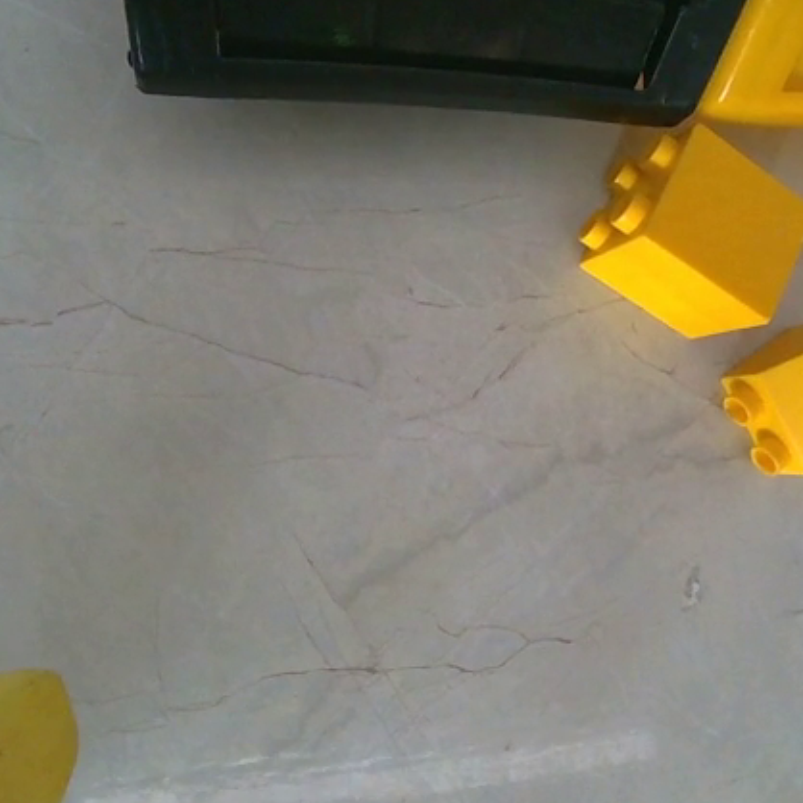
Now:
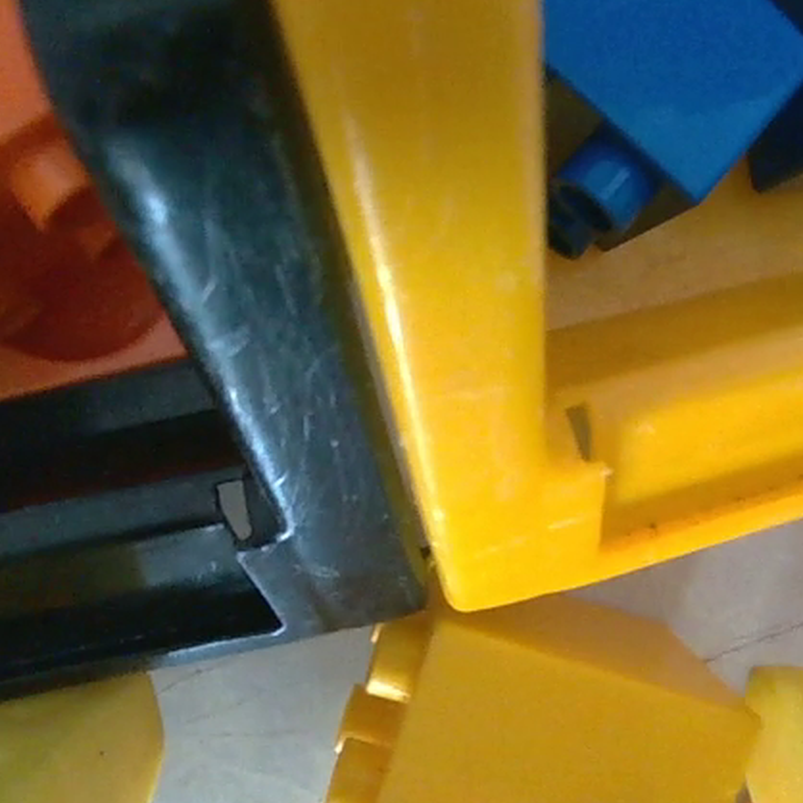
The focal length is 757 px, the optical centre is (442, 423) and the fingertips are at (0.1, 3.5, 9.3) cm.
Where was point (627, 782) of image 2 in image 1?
[761, 222]
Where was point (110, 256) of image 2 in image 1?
out of view
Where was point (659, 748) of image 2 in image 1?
[776, 210]
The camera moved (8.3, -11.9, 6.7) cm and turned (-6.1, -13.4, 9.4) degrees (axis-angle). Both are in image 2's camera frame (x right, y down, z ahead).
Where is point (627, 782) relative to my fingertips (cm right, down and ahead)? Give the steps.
Same point in image 1: (761, 222)
Lens distortion: small
Without the rotation = (761, 222) rotated by (6.1, 13.4, -9.4) degrees = (962, 22)
Parallax in y = 22 - 782 = -760 px
Pixels from centre = 22 - 423 = -401 px
Depth = (focal length * move down - pixels from centre * move ahead) / parallax = (757 * (-11.9) - (-401) * 6.7) / (-760) = (-9008.3 - (-2686.7)) / (-760) = -6321.6 / (-760) = 8.3 cm
Right of the camera = (x - centre x) * depth / focal length = (627 - 442) * 8.3 / 757 = 2.0 cm
Down from the camera = (y - centre y) * depth / focal length = (782 - 423) * 8.3 / 757 = 3.9 cm
Offset = (right, down, depth) - fingertips = (2.0, 3.9, 8.3) - (0.1, 3.5, 9.3) = (1.9, 0.4, -1.0) cm
If I closed now, would that point be between the fingertips? yes
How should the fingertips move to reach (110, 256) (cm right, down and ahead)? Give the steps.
Same point in image 1: out of view, so can't triangulate
Estimated depth ~ 8.1 cm
Right of the camera = (x - centre x) * depth / focal length = (110 - 442) * 8.1 / 757 = -3.6 cm
Down from the camera = (y - centre y) * depth / focal length = (256 - 423) * 8.1 / 757 = -1.8 cm
Offset = (right, down, depth) - fingertips = (-3.6, -1.8, 8.1) - (0.1, 3.5, 9.3) = (-3.7, -5.3, -1.2) cm
If I closed now, would that point be between the fingertips? no
